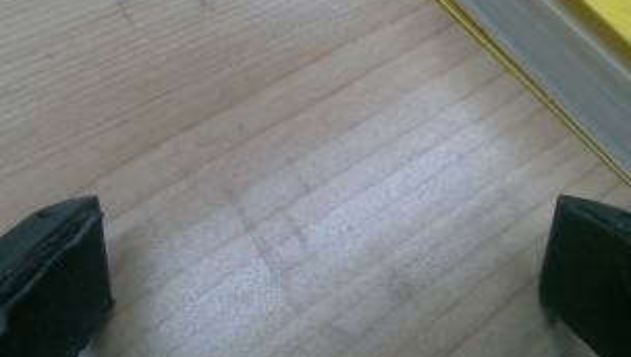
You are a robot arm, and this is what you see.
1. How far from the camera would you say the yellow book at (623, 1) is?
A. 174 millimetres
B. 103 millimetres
B.
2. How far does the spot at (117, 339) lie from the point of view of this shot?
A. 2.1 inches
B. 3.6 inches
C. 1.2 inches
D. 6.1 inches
B.
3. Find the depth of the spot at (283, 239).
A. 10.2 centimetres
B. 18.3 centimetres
A.
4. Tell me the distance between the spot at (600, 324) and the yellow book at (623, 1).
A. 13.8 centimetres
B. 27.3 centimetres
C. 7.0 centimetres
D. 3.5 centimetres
C.
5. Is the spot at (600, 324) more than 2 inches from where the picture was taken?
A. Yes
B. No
A.
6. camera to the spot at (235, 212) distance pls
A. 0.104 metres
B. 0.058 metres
A.
